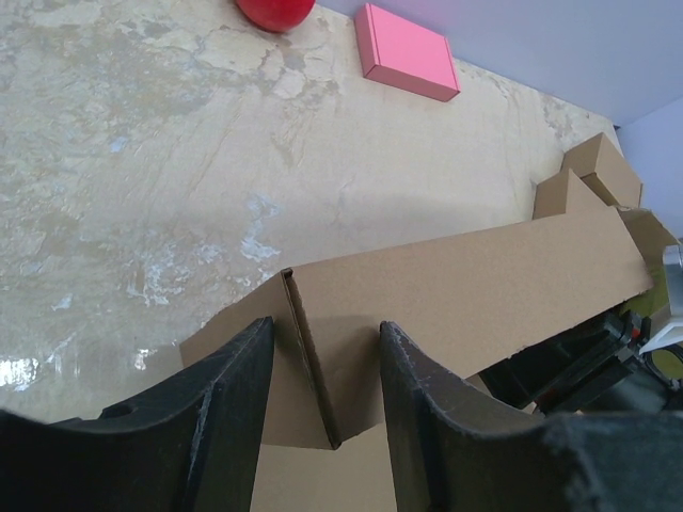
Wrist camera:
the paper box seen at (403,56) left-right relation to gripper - Right.
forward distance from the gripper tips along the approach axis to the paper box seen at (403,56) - 39.9 centimetres.
